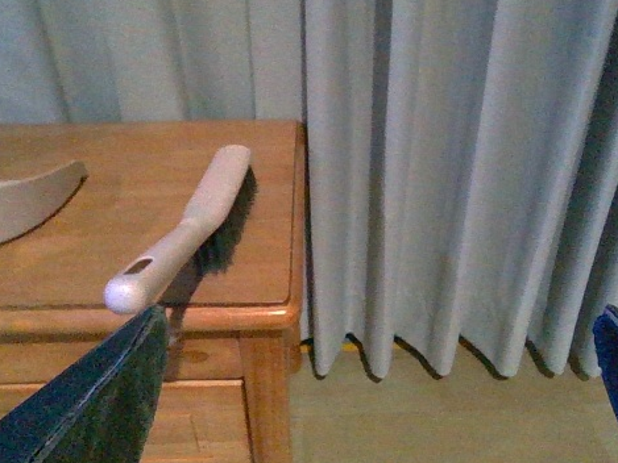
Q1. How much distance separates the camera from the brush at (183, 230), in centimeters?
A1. The camera is 39.2 cm from the brush at (183, 230).

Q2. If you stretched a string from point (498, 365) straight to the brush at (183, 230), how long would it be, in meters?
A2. 0.835 m or so.

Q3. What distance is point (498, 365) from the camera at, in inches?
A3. About 40.6 in.

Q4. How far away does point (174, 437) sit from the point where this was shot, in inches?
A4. Point (174, 437) sits about 20.5 in away.

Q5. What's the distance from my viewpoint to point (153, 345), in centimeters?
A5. I'd say 9.6 cm.

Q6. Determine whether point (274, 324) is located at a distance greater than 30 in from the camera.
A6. no

